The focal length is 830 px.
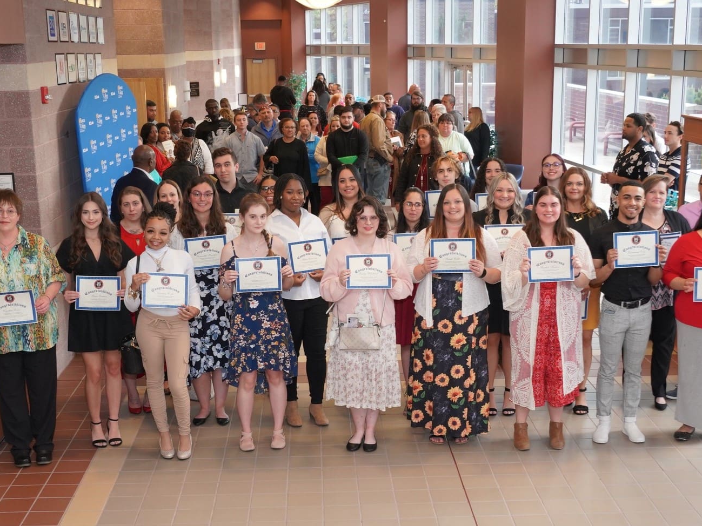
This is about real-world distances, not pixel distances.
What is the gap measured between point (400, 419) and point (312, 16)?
2611cm

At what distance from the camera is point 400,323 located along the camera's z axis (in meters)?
5.78

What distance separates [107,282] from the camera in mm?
5117

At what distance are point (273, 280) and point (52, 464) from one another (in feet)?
6.00

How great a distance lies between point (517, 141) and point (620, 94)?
227 centimetres

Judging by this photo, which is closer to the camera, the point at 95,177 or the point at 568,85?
the point at 95,177

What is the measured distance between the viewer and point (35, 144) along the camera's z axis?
21.0 ft

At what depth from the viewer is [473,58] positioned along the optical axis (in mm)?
16294

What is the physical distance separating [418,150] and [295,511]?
14.0ft

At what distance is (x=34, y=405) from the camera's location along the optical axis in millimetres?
5206

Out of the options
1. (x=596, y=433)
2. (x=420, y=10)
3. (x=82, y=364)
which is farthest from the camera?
(x=420, y=10)

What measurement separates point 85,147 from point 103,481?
3361mm

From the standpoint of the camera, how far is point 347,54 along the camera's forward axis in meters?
26.1

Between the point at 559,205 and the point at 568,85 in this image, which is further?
the point at 568,85

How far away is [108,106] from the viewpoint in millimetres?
7930

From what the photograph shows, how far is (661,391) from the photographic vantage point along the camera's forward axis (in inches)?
234

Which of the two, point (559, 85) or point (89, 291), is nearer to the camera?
point (89, 291)

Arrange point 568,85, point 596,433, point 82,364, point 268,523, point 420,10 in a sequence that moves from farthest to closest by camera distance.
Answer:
1. point 420,10
2. point 568,85
3. point 82,364
4. point 596,433
5. point 268,523

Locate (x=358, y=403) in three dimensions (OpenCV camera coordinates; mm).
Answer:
(44, 871, 5180)

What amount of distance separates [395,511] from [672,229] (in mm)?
2643

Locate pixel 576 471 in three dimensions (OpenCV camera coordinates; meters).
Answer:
(1.36, 1.26, 5.01)

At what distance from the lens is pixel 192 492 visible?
4858 millimetres

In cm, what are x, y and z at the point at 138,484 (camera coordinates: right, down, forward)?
(-126, 131, 497)
